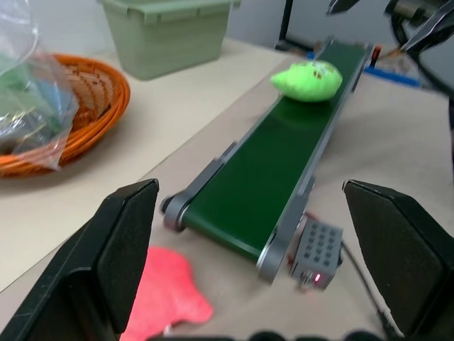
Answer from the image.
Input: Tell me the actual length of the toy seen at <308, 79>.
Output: About 4.2 inches
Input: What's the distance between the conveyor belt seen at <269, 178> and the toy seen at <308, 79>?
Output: About 7.2 inches
